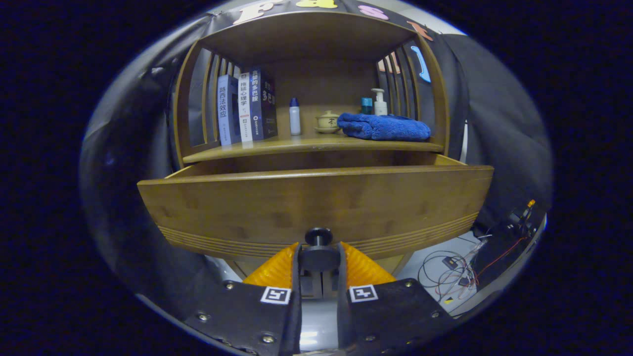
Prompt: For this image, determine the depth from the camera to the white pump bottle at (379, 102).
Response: The depth is 441 mm.

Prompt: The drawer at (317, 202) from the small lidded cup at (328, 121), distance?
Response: Close to 377 mm.

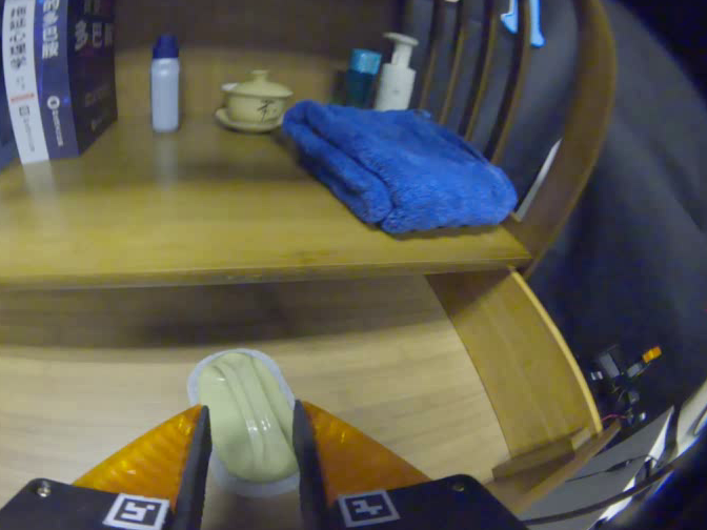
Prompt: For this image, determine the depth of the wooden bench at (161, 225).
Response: The depth is 190 mm.

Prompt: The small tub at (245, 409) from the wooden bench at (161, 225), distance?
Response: Close to 148 mm.

